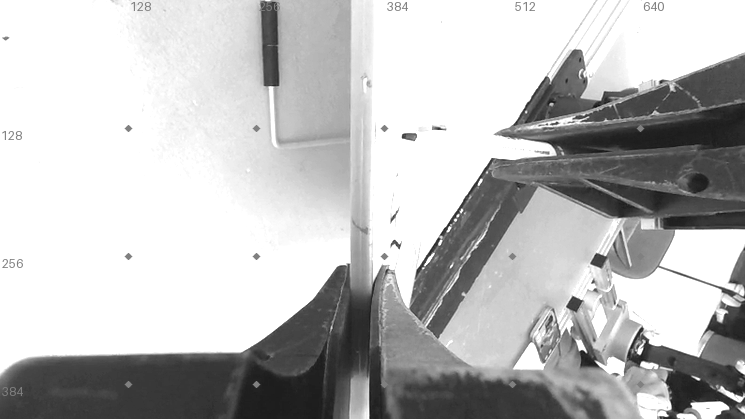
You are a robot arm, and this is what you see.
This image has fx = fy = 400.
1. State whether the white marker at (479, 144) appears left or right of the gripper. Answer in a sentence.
Aligning the TCP with the white marker at (479, 144) requires a shift to the right.
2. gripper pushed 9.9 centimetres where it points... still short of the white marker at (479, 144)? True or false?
False.
